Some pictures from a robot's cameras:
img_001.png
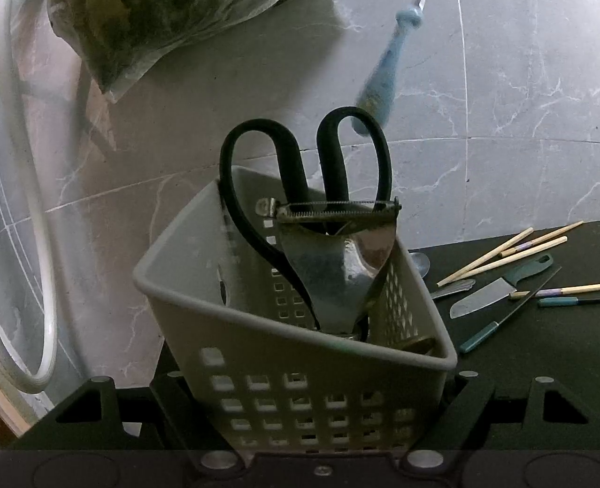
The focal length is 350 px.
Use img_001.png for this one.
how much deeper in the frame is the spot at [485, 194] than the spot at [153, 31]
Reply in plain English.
By about 20.7cm.
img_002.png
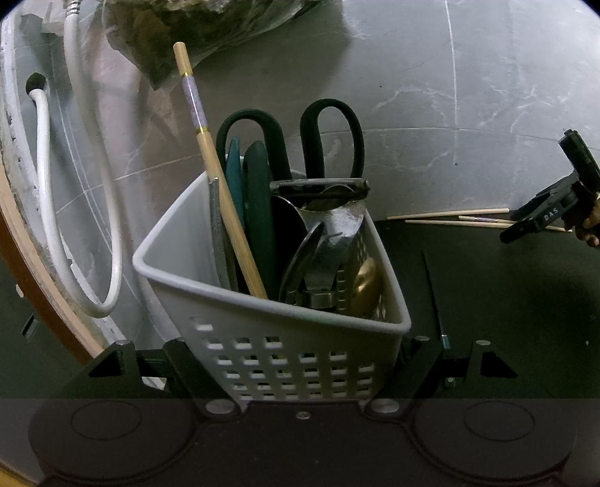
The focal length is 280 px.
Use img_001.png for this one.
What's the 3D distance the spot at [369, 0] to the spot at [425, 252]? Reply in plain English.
About 30.5cm, straight-line.
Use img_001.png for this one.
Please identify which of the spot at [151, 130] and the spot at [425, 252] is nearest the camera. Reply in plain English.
Closer: the spot at [151, 130]
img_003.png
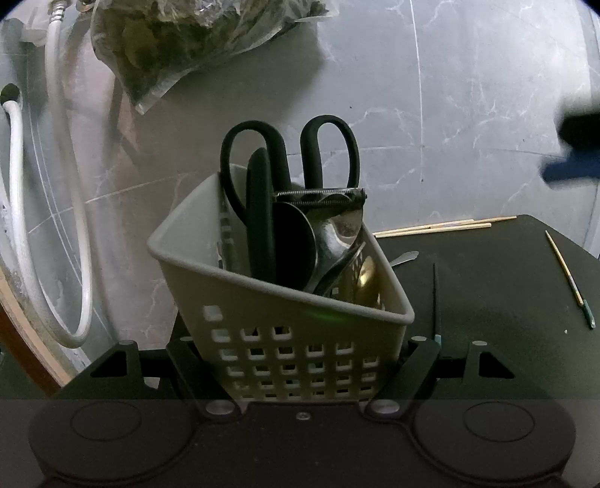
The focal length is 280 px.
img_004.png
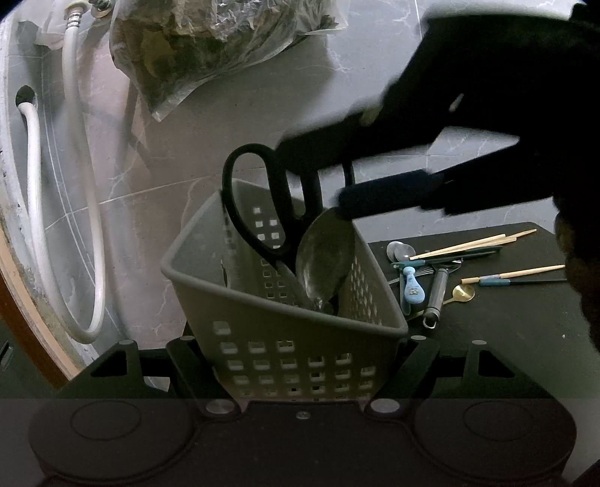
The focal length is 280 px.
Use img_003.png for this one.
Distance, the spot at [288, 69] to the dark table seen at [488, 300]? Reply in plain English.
38.0cm or so.
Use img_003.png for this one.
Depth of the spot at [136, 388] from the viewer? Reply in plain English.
I'd estimate 6.1cm.
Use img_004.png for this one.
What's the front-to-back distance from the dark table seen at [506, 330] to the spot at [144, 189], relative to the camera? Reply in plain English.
Roughly 10.3cm.
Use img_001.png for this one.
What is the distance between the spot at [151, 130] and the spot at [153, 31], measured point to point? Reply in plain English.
Roughly 15.1cm.
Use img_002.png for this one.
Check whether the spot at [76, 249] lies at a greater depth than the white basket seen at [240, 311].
yes
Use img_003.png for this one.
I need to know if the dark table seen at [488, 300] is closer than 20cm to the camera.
no
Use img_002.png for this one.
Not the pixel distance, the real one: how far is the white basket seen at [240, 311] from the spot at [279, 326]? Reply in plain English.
1.3cm
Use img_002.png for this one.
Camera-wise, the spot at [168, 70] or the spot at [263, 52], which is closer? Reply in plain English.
It looks like the spot at [168, 70] is nearer.
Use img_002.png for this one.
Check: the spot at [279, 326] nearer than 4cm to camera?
no
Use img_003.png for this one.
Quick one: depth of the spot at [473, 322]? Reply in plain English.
The depth is 25.9cm.
